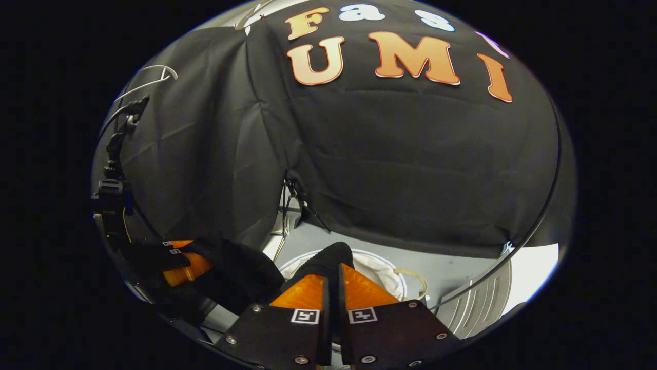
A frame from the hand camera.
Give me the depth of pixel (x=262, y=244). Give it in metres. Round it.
1.09 metres.

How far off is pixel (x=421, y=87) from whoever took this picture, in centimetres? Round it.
50 centimetres.

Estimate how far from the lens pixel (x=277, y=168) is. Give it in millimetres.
1041 millimetres.

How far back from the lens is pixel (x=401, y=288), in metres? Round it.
0.34 metres.

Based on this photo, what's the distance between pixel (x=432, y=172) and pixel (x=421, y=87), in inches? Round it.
18 inches.

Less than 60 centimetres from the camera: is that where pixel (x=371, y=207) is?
No.

